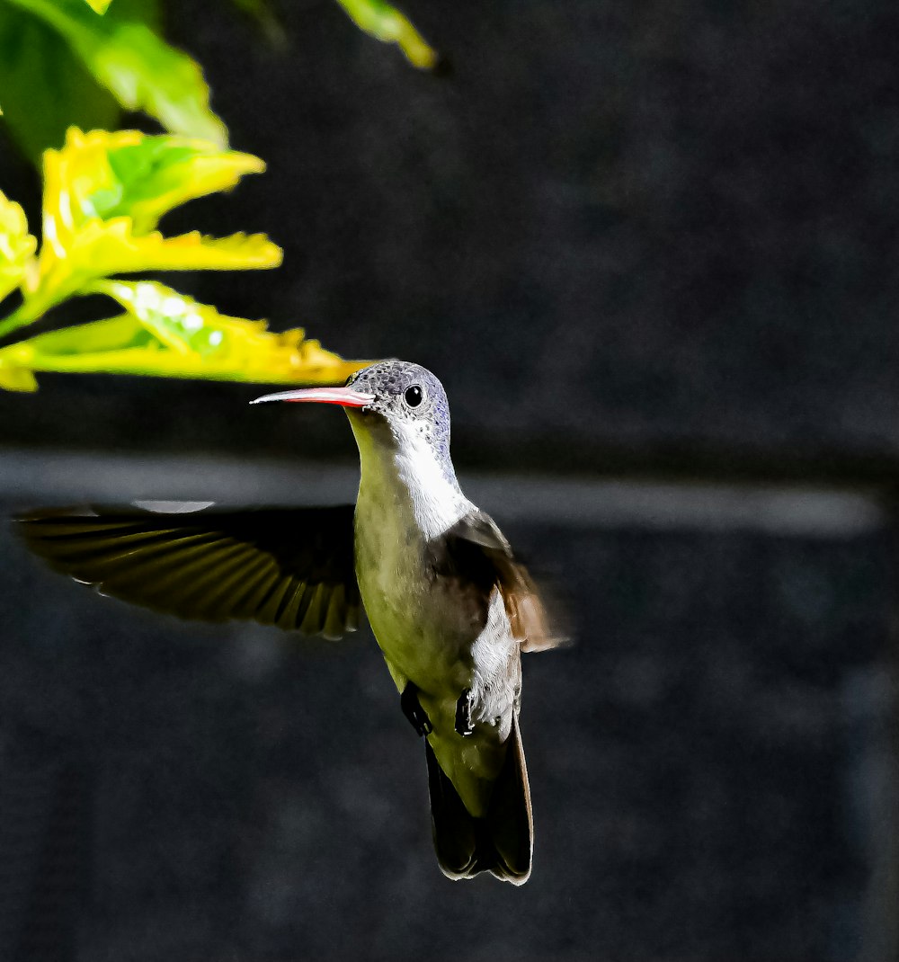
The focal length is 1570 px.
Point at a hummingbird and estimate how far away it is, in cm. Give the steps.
Pixel: (378, 572)
Edge pixels: (44, 510), (529, 787)
Apparent size = sqrt((529 - 44)^2 + (787 - 510)^2) = 559 px
Physical size: about 9.3 cm
Depth = focal length * physical size / apparent size = 1570 * 9.3 / 559 = 26.1 cm
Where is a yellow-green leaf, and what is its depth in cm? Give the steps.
Pixel: (134, 177)
Edge pixels: (45, 189), (261, 162)
Apparent size = sqrt((261 - 45)^2 + (189 - 162)^2) = 218 px
Physical size: about 2.8 cm
Depth = focal length * physical size / apparent size = 1570 * 2.8 / 218 = 20.2 cm
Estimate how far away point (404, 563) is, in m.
0.24
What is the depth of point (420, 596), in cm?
25.2
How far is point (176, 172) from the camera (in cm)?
20.0
